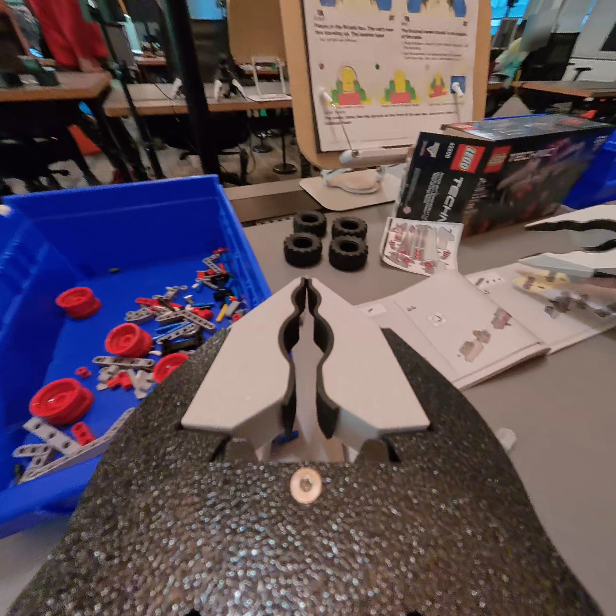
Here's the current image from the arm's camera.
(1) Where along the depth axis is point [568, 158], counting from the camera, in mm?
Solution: About 389 millimeters.
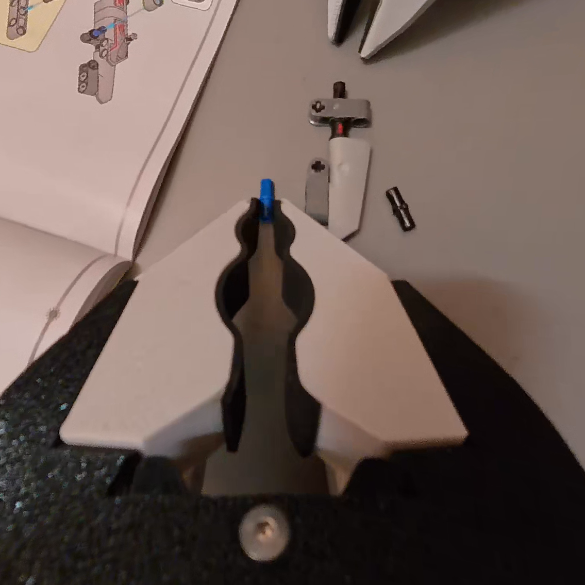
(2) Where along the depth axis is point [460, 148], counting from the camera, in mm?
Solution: About 155 millimeters.
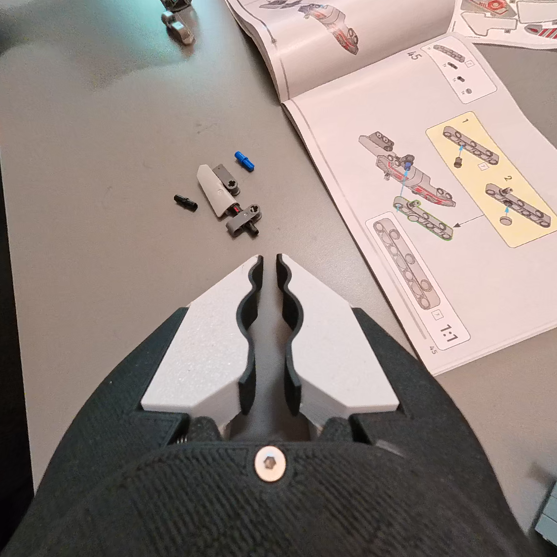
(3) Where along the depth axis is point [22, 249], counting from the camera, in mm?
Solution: About 174 millimeters.
